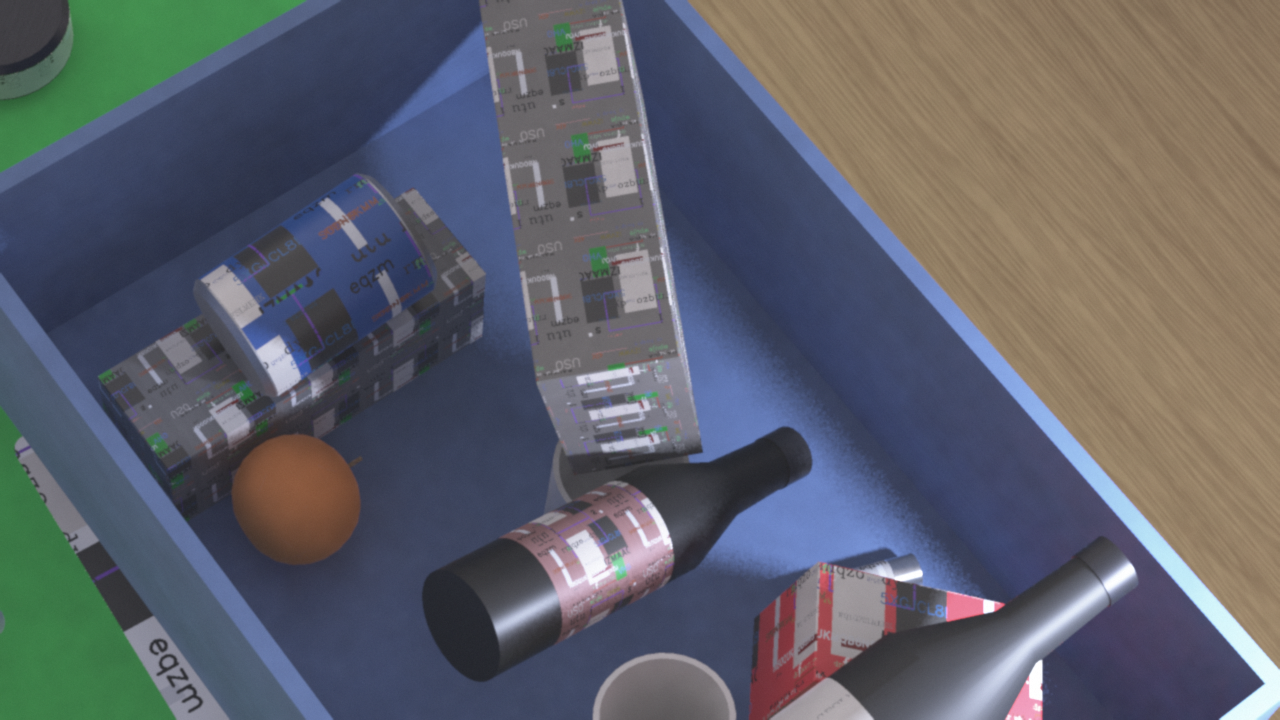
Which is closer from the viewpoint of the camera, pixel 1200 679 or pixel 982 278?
pixel 1200 679

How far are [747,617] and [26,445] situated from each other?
410 millimetres

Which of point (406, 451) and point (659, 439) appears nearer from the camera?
point (659, 439)

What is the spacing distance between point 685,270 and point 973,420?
0.23m

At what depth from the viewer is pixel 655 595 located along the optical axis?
1.54 metres

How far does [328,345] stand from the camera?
57.22 inches

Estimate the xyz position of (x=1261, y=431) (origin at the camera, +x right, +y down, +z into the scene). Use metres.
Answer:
(0.546, 0.063, 2.459)

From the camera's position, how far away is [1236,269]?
8.305 feet

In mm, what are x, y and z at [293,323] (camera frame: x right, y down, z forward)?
(-178, -19, 1436)

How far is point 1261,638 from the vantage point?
2.37 metres

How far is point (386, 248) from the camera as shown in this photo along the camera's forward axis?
144.9 centimetres

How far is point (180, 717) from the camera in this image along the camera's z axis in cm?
148.5

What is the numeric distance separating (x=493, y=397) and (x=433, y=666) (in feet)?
0.54

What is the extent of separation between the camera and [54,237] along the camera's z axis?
4.907 ft

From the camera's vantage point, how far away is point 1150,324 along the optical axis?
2497mm

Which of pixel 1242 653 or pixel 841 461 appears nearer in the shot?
pixel 1242 653

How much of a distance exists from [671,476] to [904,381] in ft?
0.54
